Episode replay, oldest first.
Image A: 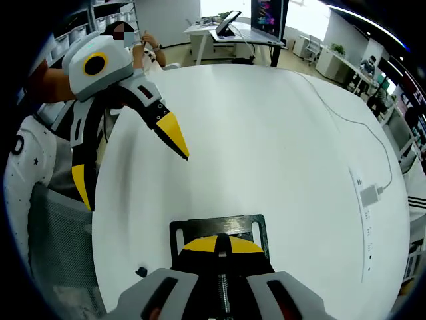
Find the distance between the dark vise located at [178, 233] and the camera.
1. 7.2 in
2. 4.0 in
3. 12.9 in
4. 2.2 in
1
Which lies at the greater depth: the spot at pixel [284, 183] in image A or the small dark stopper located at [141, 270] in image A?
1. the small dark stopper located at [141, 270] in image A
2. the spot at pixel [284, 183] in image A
2
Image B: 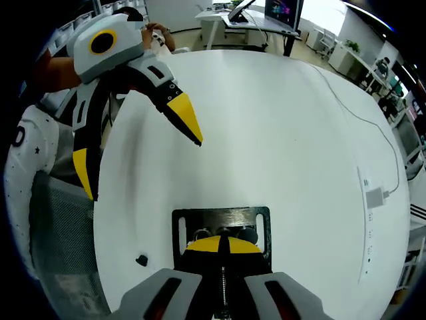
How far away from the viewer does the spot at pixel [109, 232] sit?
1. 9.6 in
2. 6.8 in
2
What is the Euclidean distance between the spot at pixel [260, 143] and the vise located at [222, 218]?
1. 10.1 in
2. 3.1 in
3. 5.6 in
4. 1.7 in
3
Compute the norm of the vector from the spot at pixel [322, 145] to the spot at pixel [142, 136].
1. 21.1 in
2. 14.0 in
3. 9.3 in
2
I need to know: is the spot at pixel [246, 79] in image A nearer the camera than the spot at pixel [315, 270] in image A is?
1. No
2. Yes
1
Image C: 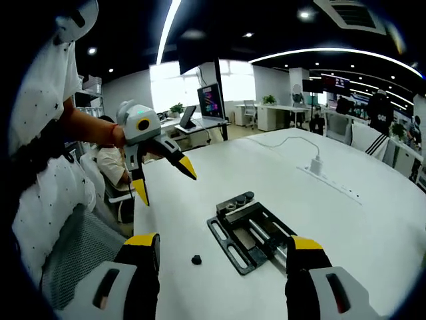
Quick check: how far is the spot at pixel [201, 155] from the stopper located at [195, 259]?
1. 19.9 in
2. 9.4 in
1
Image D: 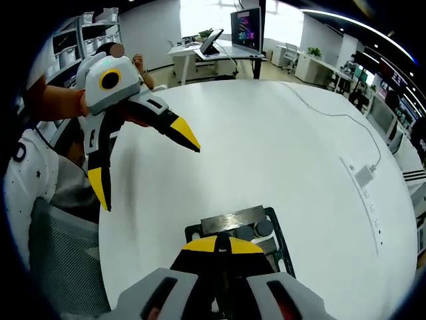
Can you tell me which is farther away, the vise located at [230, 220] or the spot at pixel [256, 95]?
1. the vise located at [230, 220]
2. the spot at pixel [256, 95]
2
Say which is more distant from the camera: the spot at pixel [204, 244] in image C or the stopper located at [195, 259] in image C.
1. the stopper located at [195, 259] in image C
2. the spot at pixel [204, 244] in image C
2
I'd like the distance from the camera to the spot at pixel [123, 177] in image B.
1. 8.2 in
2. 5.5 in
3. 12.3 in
1
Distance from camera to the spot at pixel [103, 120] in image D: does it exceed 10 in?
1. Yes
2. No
2
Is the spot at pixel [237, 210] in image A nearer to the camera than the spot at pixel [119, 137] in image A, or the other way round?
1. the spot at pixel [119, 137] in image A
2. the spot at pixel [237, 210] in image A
2
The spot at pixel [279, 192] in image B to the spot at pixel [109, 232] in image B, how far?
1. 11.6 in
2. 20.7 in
1
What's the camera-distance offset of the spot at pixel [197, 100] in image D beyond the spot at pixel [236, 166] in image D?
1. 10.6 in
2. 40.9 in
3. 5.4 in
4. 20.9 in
3
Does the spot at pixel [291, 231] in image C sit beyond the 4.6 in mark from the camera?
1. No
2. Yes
2
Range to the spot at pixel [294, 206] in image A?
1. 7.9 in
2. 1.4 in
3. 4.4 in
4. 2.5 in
1
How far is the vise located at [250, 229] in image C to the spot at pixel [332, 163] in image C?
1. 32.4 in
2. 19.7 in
2
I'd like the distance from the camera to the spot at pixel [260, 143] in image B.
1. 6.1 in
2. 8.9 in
2
